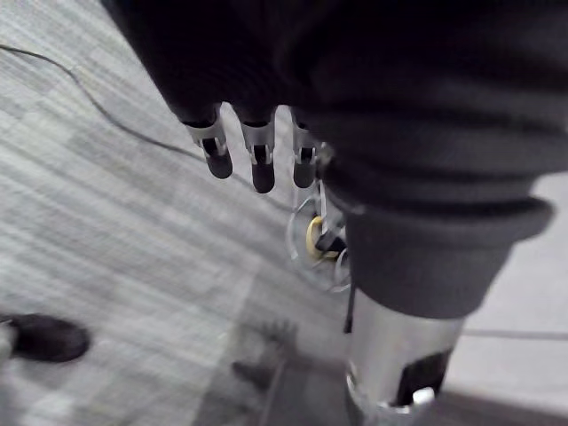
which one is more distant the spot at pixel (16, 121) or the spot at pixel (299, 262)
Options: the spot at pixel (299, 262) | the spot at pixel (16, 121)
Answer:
the spot at pixel (299, 262)
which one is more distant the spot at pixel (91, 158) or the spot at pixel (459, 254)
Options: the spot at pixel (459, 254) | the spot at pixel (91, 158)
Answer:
the spot at pixel (91, 158)
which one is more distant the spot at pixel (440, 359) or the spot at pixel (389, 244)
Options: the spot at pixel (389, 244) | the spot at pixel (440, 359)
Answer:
the spot at pixel (440, 359)
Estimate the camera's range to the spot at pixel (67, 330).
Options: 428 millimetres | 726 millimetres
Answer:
428 millimetres
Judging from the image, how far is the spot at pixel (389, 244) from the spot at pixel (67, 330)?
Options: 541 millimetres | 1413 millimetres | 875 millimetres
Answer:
541 millimetres
